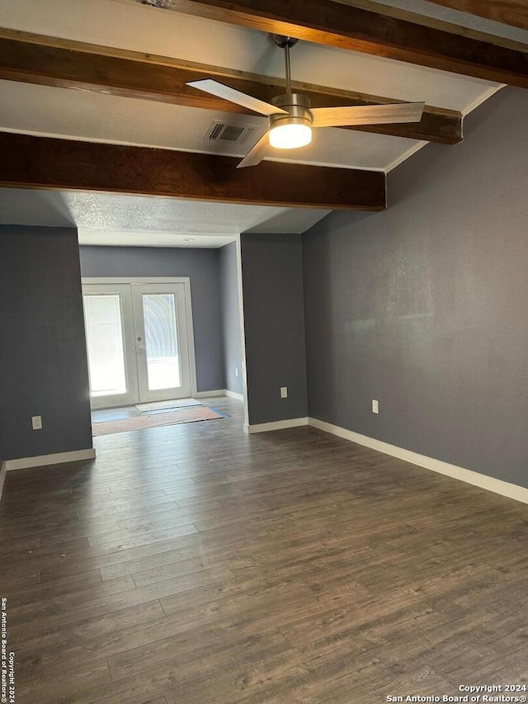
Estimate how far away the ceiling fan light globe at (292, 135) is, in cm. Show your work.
Edge pixels: (268, 137), (312, 135)
Physical size ≈ 21.5 cm
Apparent size = √((312 − 268)² + (137 − 135)²) = 44 px
Focal length ≈ 460 px
Distance from the camera = focal length × physical size ÷ apparent size = 460 × 21.5 ÷ 44 = 224.8 cm
